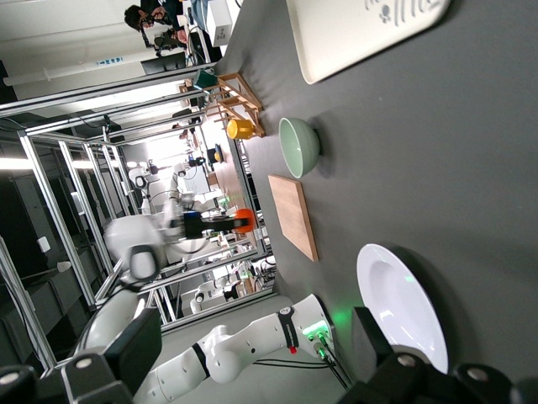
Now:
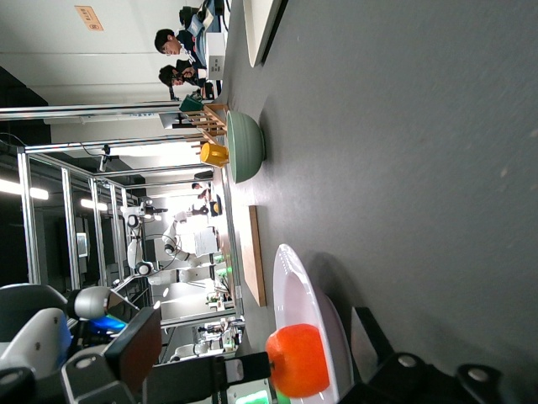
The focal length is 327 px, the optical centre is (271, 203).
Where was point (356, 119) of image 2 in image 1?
[450, 186]
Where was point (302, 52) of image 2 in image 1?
[385, 110]
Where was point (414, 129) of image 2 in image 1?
[502, 216]
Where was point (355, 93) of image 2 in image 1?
[449, 171]
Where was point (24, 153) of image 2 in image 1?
[26, 136]
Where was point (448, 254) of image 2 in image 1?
[521, 281]
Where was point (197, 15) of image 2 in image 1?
out of view
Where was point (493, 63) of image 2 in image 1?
out of view
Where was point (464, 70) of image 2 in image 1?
out of view
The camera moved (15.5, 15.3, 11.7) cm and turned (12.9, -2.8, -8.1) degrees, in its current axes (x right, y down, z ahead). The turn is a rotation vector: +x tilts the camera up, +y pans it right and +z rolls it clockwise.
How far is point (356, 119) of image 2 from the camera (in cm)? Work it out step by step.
In image 1: (450, 186)
Lens distortion: small
Corrected for the turn = (450, 186) rotated by (-12.9, 2.8, 8.1) degrees = (471, 289)
Shift in y = 289 - 119 = 170 px
Pixels from centre = 289 - 203 = 86 px
Depth = (focal length * move down - pixels from centre * move ahead) / shift = (327 * 15.3 - 86 * 11.7) / 170 = (5003.1 - 1006.2) / 170 = 3996.9 / 170 = 23.5 cm
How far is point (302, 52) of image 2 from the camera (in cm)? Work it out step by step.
In image 1: (385, 110)
Lens distortion: small
Corrected for the turn = (385, 110) rotated by (-12.9, 2.8, 8.1) degrees = (406, 202)
Shift in y = 202 - 52 = 150 px
Pixels from centre = 202 - 203 = -1 px
Depth = (focal length * move down - pixels from centre * move ahead) / shift = (327 * 15.3 - (-1) * 11.7) / 150 = (5003.1 - (-11.7)) / 150 = 5014.8 / 150 = 33.4 cm
